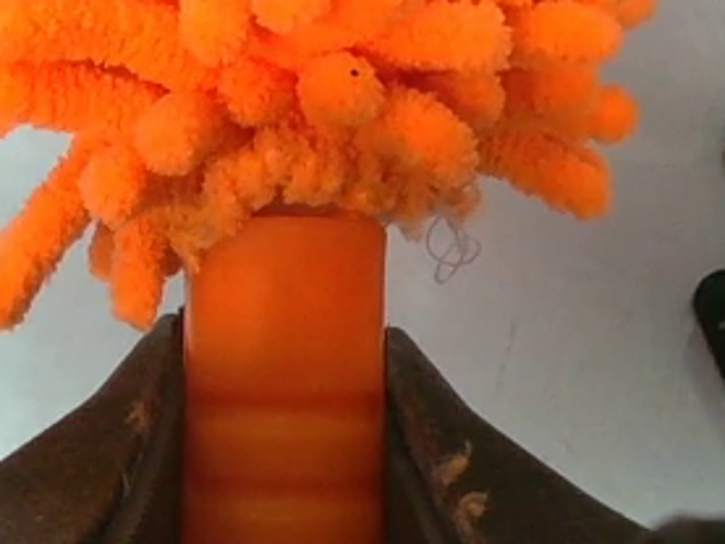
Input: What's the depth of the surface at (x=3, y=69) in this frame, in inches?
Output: 4.1 in
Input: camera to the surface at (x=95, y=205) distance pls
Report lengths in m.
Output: 0.110 m
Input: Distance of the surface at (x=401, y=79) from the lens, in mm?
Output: 116 mm
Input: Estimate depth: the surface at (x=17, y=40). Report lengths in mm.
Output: 103 mm
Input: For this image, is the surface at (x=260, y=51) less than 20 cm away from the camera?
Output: Yep
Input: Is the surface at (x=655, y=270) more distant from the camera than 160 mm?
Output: Yep
